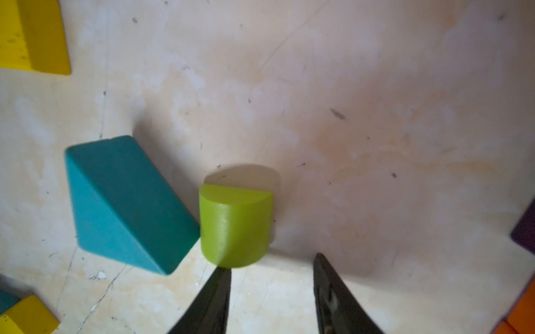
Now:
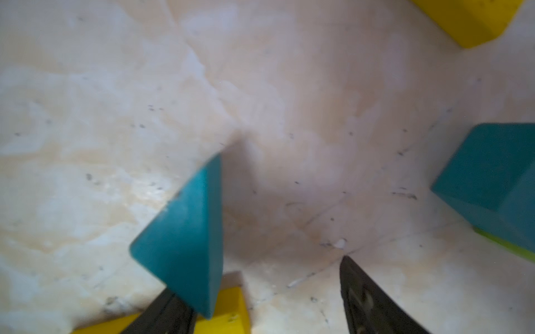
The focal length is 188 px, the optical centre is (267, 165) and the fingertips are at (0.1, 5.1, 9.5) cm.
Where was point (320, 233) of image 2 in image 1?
[83, 270]
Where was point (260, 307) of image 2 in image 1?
[84, 328]
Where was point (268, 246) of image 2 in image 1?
[59, 286]
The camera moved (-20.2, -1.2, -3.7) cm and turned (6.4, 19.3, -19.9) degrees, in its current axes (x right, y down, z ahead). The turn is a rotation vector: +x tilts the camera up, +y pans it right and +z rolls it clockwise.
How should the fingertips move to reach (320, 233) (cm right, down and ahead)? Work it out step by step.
Match in image 1: (83, 270)
Lens distortion: small
With the camera's turn undone = (83, 270) rotated by (-6.4, -19.3, 19.9) degrees = (-207, 243)
Disparity in x = -207 - 320 = -527 px
Pixels from centre = -207 - 267 = -474 px
Depth = (focal length × move right - pixels from centre × move ahead) / disparity = (188 × (-20.2) - (-474) × (-3.7)) / (-527) = (-3797.6 - 1753.8) / (-527) = -5551.4 / (-527) = 10.5 cm
Right of the camera ≈ 2.9 cm
Down from the camera ≈ 3.6 cm
From the fingertips = (right, down, depth) - fingertips = (2.9, 3.6, 10.5) - (0.1, 5.1, 9.5) = (2.8, -1.5, 1.0) cm
Would the fingertips close on that exact spot? no
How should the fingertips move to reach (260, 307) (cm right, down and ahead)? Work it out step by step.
Match in image 1: (84, 328)
Lens distortion: small
With the camera's turn undone = (84, 328) rotated by (-6.4, -19.3, 19.9) degrees = (-289, 360)
Disparity in x = -289 - 260 = -549 px
Pixels from centre = -289 - 267 = -556 px
Depth = (focal length × move right - pixels from centre × move ahead) / disparity = (188 × (-20.2) - (-556) × (-3.7)) / (-549) = (-3797.6 - 2057.2) / (-549) = -5854.8 / (-549) = 10.7 cm
Right of the camera ≈ -0.4 cm
Down from the camera ≈ 7.6 cm
From the fingertips = (right, down, depth) - fingertips = (-0.4, 7.6, 10.7) - (0.1, 5.1, 9.5) = (-0.5, 2.5, 1.2) cm
Would the fingertips close on that exact spot? no
